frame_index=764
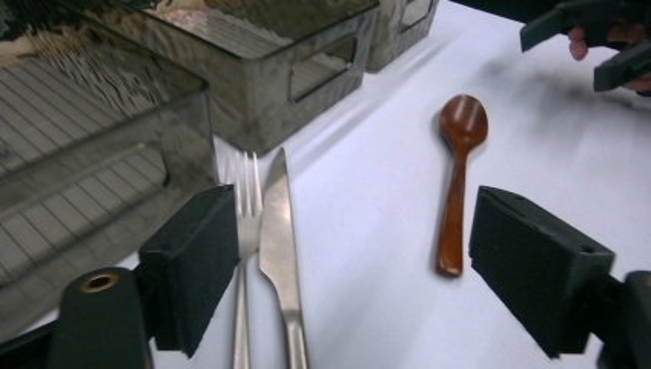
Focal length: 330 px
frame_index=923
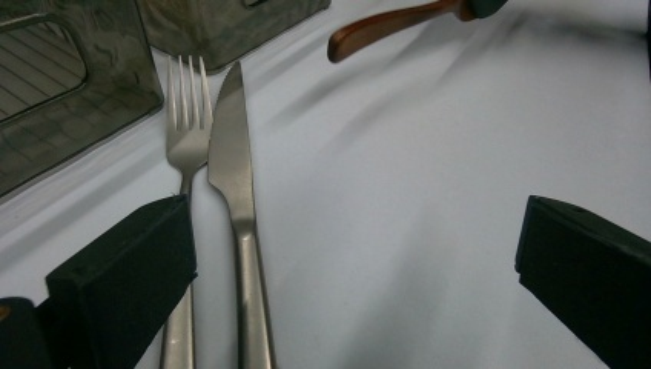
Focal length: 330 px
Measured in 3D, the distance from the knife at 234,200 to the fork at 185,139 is 50mm.
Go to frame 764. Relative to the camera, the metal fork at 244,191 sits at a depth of 223mm.
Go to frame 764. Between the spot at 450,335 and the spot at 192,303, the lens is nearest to the spot at 192,303.
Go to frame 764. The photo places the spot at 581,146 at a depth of 298mm.
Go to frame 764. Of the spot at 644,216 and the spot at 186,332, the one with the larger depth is the spot at 644,216.
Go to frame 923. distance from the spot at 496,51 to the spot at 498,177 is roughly 151mm
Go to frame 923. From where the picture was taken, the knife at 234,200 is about 152mm away.
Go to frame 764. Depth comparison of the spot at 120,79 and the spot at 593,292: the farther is the spot at 120,79.
